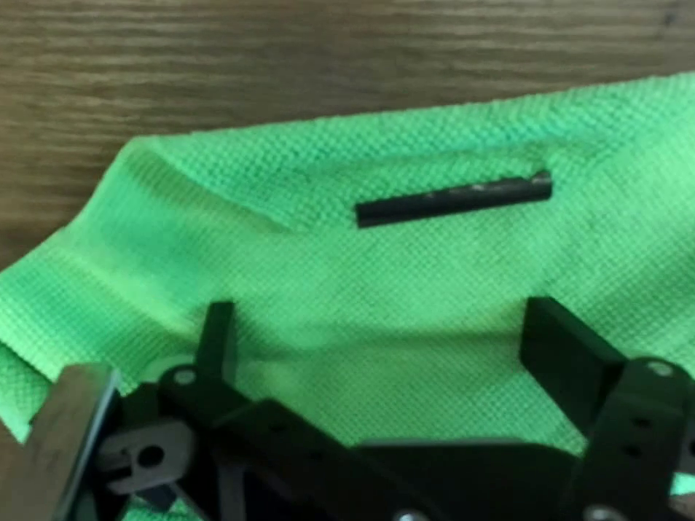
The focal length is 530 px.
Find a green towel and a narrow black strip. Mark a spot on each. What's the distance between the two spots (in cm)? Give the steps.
Green towel: pixel (364, 284), depth ≈ 15.1 cm
Narrow black strip: pixel (453, 199), depth ≈ 14.5 cm
Gap across the image ≈ 3.3 cm
Depth gap = 15.1 − 14.5 = 0.6 cm
Straight-line distance = √(gap across the image² + depth gap²) = √(3.3² + 0.6²) = 3.4 cm
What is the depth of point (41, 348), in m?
0.146
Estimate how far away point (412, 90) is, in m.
0.144
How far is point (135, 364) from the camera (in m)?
0.152
